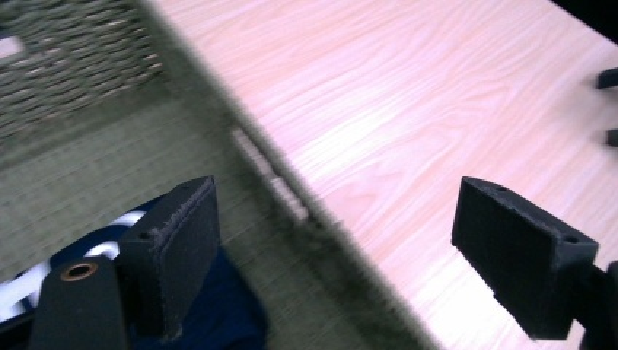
point (145,88) z-depth	31.6 centimetres
camera-to-point (467,150) distance	33.5 centimetres
point (60,92) observed depth	27.5 centimetres
point (350,169) distance from lens	30.7 centimetres
closer one (point (563,235), point (448,188))	Point (563,235)
distance from camera to point (582,299)	6.4 centimetres
